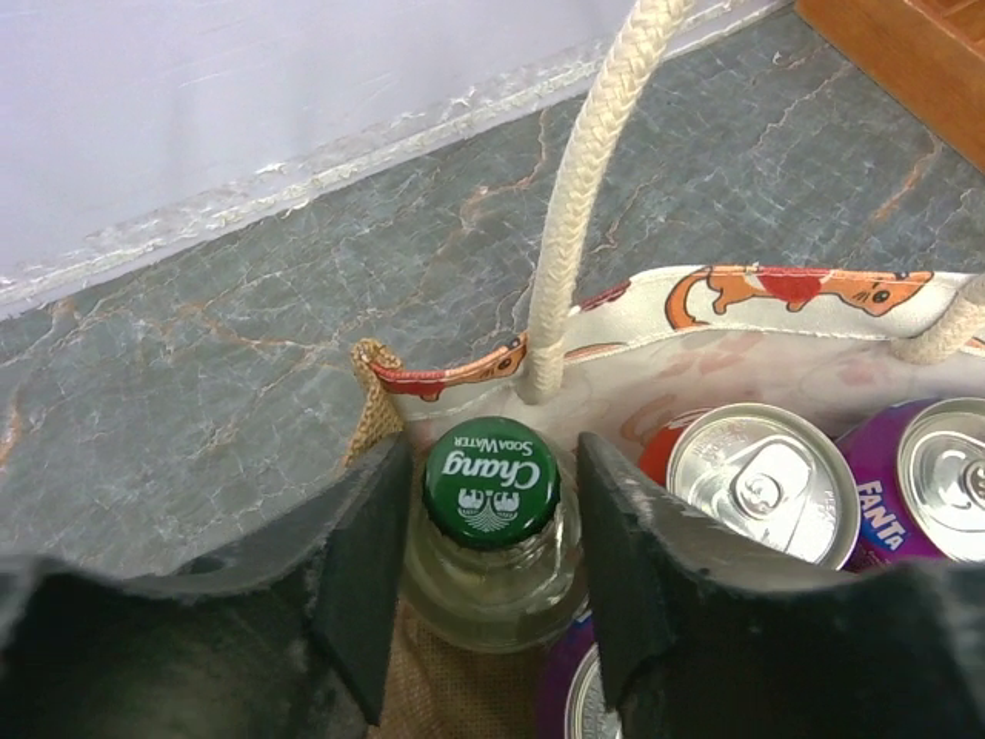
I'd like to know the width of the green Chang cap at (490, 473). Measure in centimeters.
roughly 2.6 centimeters

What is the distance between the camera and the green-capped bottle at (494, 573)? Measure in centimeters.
Somewhere near 13.5 centimeters.

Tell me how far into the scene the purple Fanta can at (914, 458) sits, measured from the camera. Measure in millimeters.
That's 174 millimeters.

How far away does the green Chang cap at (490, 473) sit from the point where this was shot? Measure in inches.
Approximately 4.6 inches.

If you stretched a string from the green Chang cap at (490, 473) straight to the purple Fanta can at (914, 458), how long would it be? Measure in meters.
Roughly 0.136 meters in a straight line.

